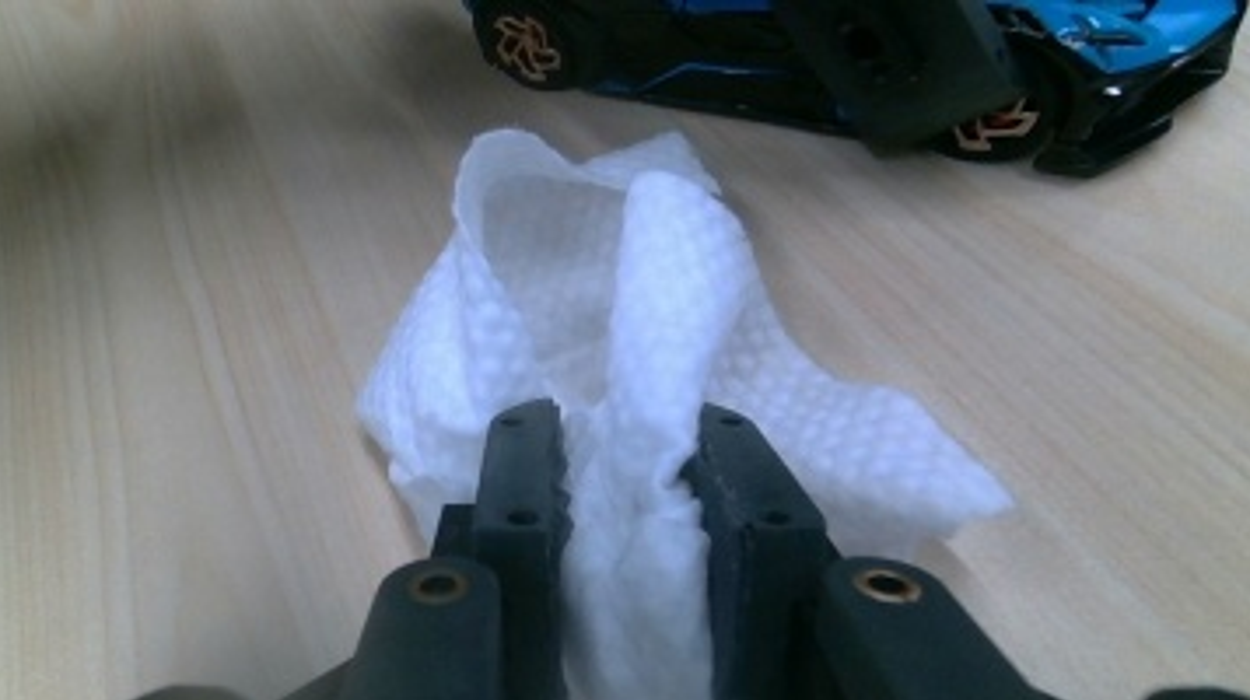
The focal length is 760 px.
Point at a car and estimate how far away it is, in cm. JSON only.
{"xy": [1073, 75], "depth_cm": 12.0}
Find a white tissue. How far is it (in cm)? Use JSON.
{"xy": [589, 306], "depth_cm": 11.6}
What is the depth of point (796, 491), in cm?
7.5
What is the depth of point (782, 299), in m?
0.131
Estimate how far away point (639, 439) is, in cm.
8.7
